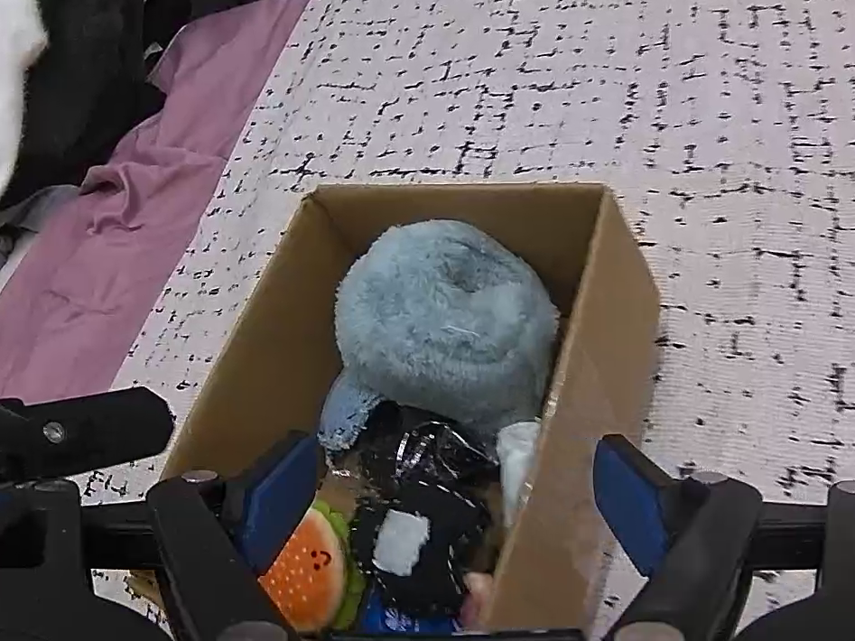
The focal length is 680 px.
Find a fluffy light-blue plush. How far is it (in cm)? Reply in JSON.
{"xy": [445, 320], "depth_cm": 24.8}
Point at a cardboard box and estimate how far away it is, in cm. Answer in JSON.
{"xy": [275, 370], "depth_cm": 30.0}
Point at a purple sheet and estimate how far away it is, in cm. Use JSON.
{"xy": [64, 320], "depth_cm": 51.4}
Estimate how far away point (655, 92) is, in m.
0.409
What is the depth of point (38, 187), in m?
0.633
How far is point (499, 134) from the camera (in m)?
0.436
